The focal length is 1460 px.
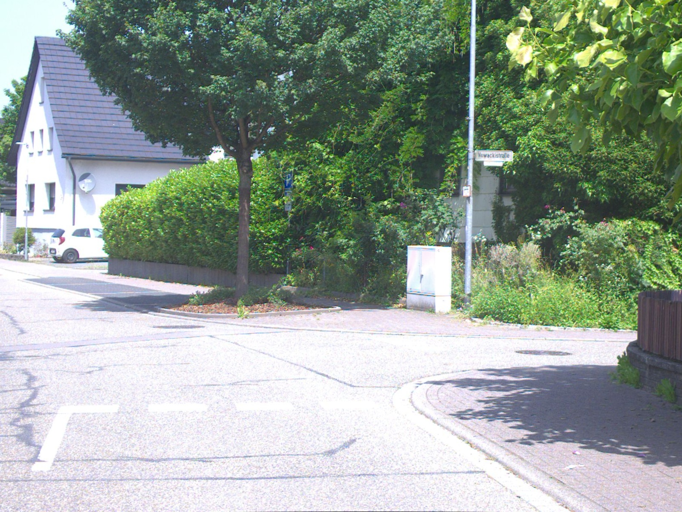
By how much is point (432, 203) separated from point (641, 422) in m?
16.4

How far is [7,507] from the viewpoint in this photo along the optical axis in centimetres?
814

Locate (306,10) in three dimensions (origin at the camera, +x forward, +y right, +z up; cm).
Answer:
(2356, -56, 393)

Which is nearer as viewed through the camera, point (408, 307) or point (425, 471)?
point (425, 471)

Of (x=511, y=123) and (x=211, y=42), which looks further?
(x=511, y=123)

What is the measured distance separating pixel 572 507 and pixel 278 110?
16532 millimetres

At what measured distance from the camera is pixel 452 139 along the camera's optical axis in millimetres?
31034

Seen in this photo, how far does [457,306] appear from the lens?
25824 millimetres

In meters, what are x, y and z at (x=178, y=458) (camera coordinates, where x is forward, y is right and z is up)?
(9.84, -1.09, -1.35)

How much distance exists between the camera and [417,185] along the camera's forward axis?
31.3 meters

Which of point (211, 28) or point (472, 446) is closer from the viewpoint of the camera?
point (472, 446)

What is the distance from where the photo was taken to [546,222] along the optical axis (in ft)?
89.1

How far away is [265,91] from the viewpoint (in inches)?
1135

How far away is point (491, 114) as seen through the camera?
28.6 meters

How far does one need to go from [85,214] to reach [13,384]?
48186mm

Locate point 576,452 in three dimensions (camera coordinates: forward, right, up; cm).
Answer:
(992, 160, -133)

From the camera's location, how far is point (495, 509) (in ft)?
26.6

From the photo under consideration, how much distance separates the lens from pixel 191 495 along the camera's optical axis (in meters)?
8.62

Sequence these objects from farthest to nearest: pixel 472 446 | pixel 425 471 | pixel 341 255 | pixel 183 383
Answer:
pixel 341 255, pixel 183 383, pixel 472 446, pixel 425 471

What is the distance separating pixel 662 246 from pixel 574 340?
3841mm

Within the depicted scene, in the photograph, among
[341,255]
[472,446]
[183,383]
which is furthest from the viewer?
[341,255]

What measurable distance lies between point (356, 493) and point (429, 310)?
57.4 ft

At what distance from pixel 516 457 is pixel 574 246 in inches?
642
